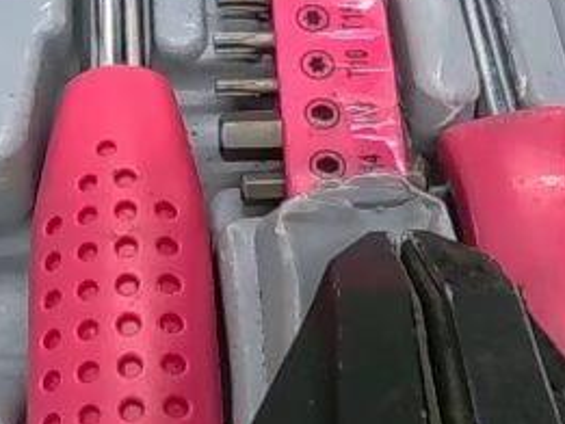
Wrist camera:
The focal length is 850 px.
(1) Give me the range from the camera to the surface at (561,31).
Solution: 11.5 cm.
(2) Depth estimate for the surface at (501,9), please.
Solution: It's 11.8 cm away.
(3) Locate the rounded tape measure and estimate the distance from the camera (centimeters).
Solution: The camera can't see the rounded tape measure from here.
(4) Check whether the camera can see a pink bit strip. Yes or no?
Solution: yes
